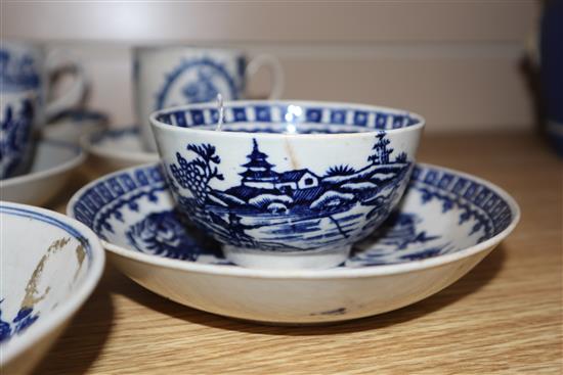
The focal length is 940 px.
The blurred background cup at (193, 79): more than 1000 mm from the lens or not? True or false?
False

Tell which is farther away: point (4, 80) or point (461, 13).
point (461, 13)

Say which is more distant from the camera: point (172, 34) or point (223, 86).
point (172, 34)

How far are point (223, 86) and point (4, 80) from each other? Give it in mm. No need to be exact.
100

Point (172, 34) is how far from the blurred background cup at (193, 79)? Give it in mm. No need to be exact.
101

